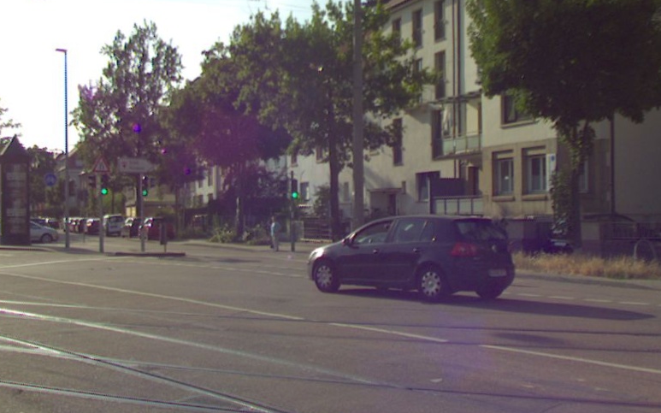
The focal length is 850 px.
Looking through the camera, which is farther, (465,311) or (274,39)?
(274,39)

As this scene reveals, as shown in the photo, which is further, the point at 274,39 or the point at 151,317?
the point at 274,39

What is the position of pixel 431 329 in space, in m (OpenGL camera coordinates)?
(1.22, -1.48, -10.80)

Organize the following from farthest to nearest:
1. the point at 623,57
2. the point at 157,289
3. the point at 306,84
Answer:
the point at 306,84 → the point at 623,57 → the point at 157,289

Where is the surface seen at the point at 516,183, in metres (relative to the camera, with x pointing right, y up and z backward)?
(7.47, 0.92, -35.98)

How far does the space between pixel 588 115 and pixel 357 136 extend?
1263cm

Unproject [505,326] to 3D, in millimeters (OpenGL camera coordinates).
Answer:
(2119, -1432, -10820)

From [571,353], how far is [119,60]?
6362cm

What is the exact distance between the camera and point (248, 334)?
10017 millimetres

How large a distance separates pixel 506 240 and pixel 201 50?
36.0m

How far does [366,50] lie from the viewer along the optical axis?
36965 millimetres

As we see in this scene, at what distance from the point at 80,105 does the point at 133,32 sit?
8.14 m

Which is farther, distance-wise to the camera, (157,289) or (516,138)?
(516,138)

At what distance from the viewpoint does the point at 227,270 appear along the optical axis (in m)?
20.9

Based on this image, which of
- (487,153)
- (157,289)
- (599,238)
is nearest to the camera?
(157,289)

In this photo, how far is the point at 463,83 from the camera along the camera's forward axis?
42683mm

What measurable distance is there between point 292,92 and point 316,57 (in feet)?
9.48

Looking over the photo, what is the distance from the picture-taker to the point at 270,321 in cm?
1130

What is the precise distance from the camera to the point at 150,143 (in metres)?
68.8

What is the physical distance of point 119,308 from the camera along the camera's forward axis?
516 inches

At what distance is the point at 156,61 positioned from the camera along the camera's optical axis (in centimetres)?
6654

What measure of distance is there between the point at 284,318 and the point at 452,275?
3.62 meters

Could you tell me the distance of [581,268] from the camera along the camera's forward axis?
20.9m
